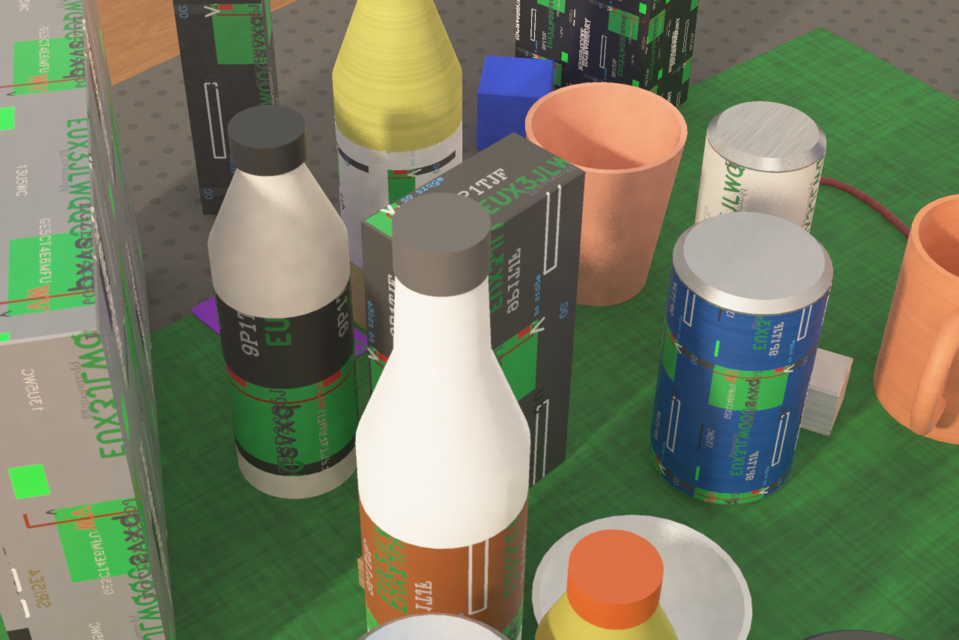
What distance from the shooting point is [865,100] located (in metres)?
0.921

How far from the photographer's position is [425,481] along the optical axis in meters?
0.483

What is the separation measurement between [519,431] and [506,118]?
393mm

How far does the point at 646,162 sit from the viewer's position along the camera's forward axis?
77.0cm

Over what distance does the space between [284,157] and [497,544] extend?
17.0 cm

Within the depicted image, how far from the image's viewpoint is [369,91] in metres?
0.659

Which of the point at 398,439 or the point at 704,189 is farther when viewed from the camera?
the point at 704,189

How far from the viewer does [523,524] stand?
523 millimetres

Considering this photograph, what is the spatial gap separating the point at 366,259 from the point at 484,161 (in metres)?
0.062

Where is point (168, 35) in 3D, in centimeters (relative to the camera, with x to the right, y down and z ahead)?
(-44.8, -40.9, 212.8)

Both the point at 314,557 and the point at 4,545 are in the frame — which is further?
the point at 314,557

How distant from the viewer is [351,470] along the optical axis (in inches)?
26.74

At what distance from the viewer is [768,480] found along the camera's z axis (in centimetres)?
65.9

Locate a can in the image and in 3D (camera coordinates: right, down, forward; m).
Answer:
[737, 355], at (0.105, 0.015, 0.604)

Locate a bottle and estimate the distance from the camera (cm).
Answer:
[443, 435], 47.6 cm

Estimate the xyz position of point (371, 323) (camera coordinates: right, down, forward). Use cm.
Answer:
(-4.3, 0.1, 58.5)

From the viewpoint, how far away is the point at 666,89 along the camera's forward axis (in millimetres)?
887

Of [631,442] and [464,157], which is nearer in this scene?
[631,442]

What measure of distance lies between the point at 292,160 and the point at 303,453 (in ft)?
0.479
